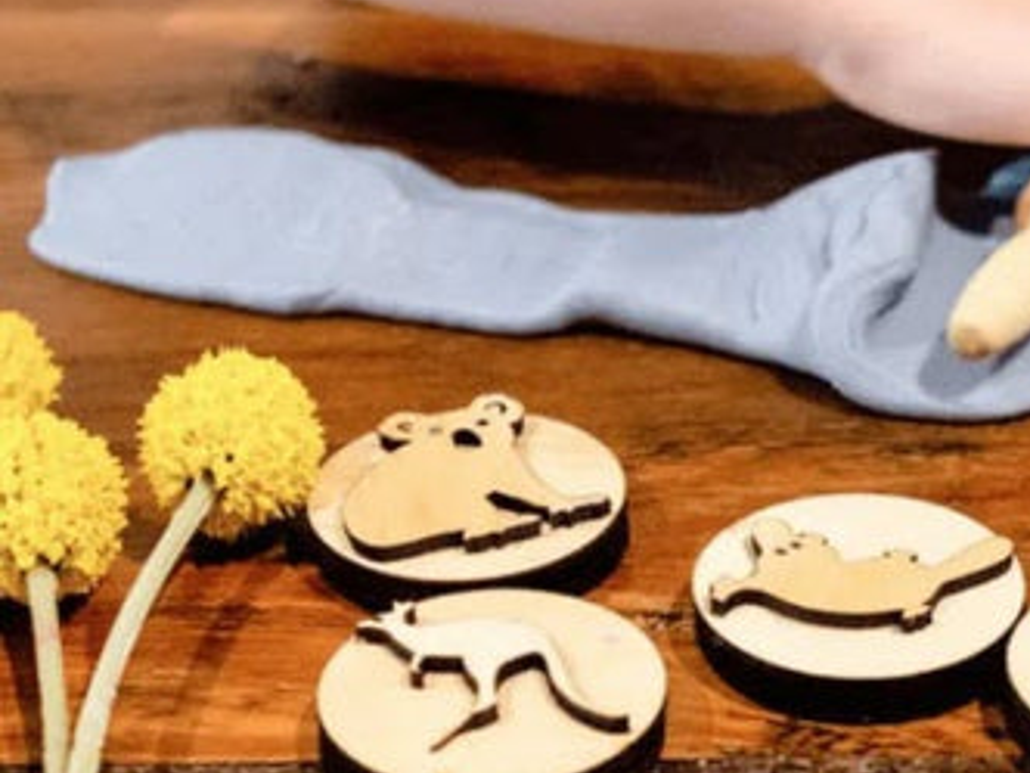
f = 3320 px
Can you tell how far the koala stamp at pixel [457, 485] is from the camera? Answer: about 72.3 cm
